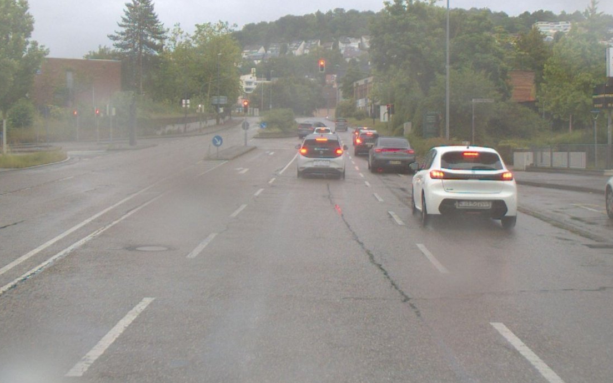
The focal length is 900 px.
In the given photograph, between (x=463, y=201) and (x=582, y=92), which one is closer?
(x=463, y=201)

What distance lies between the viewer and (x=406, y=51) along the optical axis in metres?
59.1

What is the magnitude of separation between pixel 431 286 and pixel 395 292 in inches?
24.3

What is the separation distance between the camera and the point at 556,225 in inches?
649

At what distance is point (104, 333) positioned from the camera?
280 inches

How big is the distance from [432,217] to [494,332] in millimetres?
8680

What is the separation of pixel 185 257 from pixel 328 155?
68.1ft

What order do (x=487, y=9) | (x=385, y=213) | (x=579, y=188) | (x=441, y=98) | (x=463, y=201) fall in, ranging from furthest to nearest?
(x=487, y=9) > (x=441, y=98) > (x=579, y=188) > (x=385, y=213) > (x=463, y=201)

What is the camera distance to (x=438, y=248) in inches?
509

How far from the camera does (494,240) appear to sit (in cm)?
1431

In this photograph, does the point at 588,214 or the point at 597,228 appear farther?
the point at 588,214

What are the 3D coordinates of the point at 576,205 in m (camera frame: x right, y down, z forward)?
(6.14, 0.30, 20.63)

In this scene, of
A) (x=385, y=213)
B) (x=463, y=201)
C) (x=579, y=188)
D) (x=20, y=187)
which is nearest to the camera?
(x=463, y=201)

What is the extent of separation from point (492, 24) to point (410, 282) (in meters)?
52.2

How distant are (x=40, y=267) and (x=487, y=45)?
5043 centimetres

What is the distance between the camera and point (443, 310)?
825 cm

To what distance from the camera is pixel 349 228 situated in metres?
15.2

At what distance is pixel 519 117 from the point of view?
235 ft

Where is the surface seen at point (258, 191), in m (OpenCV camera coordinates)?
(-1.27, 0.01, 23.87)

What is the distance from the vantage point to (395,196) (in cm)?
2296

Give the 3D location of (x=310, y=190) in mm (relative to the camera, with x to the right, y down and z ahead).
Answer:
(112, -35, 24557)

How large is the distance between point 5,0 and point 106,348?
41087 millimetres

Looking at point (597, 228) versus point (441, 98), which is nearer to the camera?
point (597, 228)
